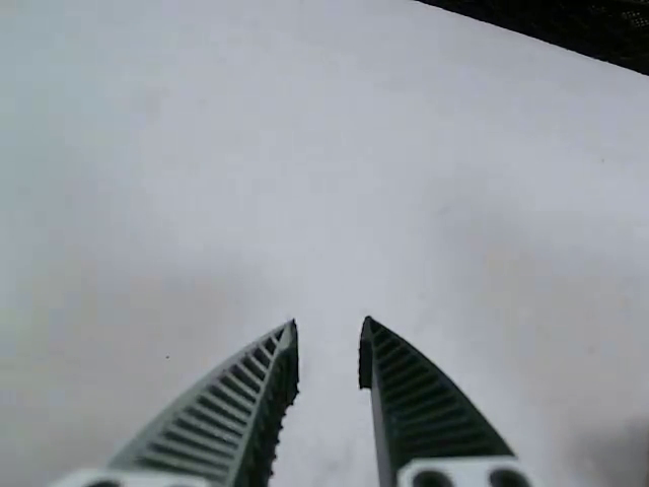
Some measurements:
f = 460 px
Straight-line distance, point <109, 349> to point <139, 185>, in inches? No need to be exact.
approx. 3 inches
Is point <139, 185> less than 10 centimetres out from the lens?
no
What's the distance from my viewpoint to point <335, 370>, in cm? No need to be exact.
approx. 20 centimetres
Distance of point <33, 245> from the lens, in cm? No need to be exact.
approx. 22 centimetres
